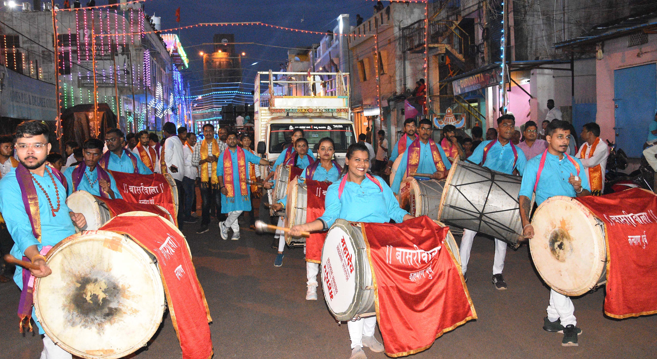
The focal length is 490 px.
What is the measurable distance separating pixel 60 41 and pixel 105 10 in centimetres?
667

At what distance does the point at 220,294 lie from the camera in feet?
20.7

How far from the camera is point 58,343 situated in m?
3.37

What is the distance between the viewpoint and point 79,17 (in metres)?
36.2

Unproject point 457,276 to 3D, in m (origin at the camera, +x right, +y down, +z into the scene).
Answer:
(1.02, 0.76, 3.85)

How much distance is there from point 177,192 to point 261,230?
415cm

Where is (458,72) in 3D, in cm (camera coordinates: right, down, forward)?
(633, -521, 2377)

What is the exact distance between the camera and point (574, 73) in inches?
624

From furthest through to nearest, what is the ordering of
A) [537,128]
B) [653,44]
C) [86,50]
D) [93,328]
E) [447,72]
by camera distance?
[86,50]
[447,72]
[653,44]
[537,128]
[93,328]

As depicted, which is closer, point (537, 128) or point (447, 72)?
point (537, 128)

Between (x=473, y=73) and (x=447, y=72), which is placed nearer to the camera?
(x=473, y=73)

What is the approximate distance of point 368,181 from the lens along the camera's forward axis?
439cm

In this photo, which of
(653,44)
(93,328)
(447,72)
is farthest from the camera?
(447,72)

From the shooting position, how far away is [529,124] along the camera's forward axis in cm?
782

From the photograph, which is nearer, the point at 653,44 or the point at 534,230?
the point at 534,230

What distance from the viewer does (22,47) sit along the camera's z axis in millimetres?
21312

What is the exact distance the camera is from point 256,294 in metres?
6.26

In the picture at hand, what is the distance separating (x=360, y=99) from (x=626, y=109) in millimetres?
23560

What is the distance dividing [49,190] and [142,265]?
101 centimetres

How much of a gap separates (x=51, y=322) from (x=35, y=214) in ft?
2.53

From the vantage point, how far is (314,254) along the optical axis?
5.79 m

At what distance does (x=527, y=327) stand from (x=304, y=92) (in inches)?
485

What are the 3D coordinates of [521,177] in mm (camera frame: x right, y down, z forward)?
(2338, -21, 5918)
